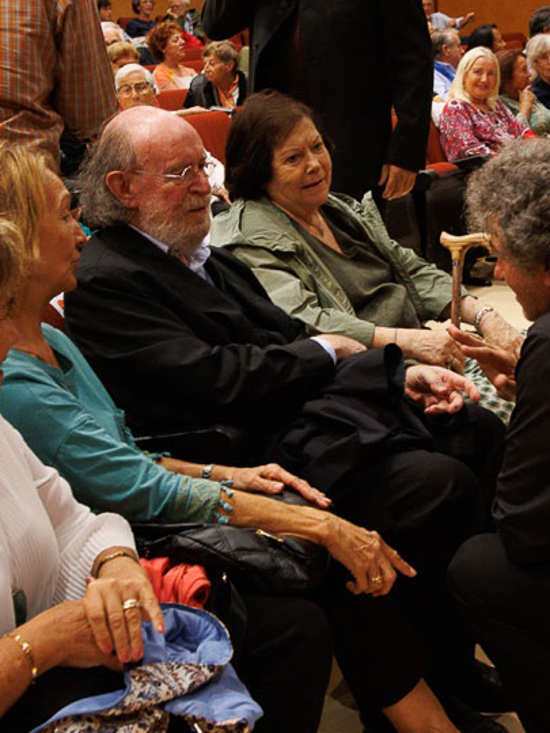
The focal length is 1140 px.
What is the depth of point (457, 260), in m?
2.69
